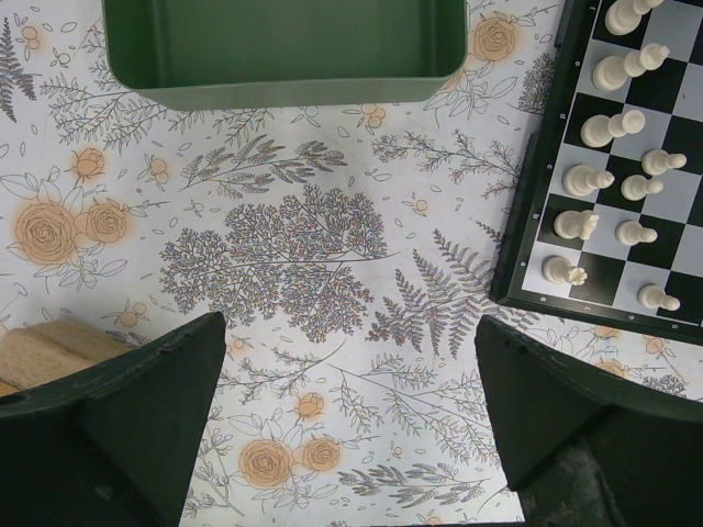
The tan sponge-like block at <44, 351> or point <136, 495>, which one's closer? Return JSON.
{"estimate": "point <136, 495>"}

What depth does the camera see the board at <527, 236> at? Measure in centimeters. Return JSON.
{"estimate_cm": 27.6}

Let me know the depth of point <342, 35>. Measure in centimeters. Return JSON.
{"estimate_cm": 26.8}

